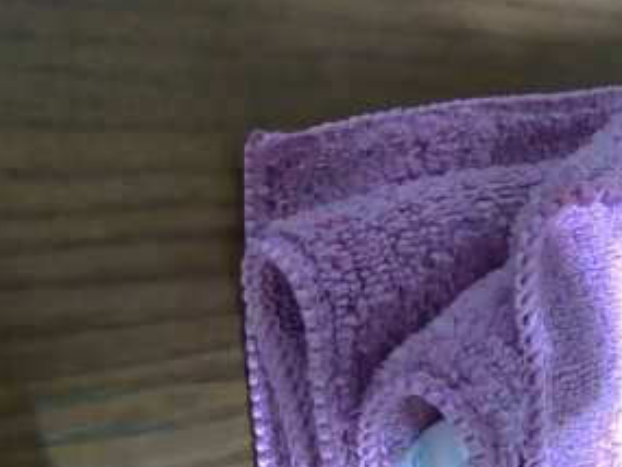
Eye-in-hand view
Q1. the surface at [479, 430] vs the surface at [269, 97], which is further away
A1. surface at [269, 97]

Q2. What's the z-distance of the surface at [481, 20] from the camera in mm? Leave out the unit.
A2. 157

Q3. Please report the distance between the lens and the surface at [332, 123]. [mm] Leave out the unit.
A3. 128

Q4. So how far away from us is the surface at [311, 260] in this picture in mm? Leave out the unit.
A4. 108

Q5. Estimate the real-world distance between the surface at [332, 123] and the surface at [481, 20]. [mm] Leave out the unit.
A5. 52

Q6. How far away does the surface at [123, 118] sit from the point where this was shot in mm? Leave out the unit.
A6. 117

